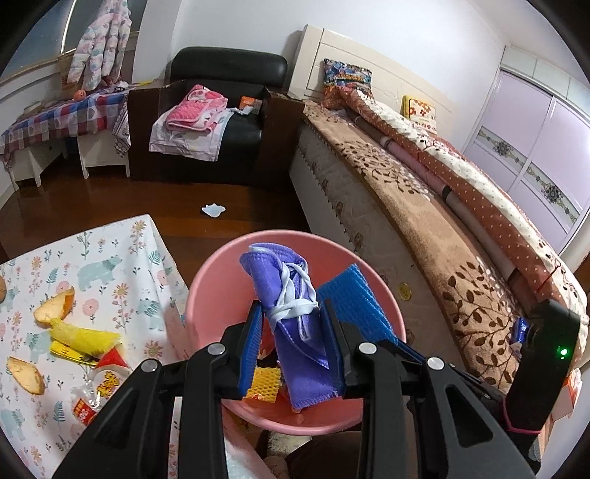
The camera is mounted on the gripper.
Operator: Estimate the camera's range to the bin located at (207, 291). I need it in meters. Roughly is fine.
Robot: 0.21
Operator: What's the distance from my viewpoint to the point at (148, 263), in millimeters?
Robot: 228
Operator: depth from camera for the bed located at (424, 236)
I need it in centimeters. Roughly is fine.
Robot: 44
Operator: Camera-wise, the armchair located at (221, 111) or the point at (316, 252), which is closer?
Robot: point at (316, 252)
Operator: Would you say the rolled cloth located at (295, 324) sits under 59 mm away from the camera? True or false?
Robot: false
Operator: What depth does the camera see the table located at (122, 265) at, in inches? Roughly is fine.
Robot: 8
